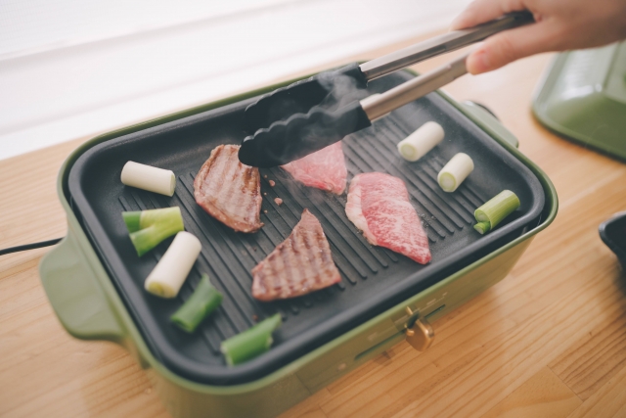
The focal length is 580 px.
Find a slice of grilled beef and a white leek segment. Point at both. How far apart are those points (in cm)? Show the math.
Slice of grilled beef: pixel (296, 264), depth ≈ 39.1 cm
White leek segment: pixel (174, 266), depth ≈ 36.6 cm
Gap in the image plane ≈ 7.6 cm
Depth gap = 39.1 - 36.6 = 2.5 cm
Total distance = √(gap in the image plane² + depth gap²) = √(7.6² + 2.5²) = 8.0 cm
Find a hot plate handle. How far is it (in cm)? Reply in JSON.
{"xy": [78, 294], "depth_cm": 35.1}
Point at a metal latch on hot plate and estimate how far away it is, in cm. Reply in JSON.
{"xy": [418, 331], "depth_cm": 38.4}
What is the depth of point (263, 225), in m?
0.42
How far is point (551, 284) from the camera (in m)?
0.48
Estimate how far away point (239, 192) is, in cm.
42.5
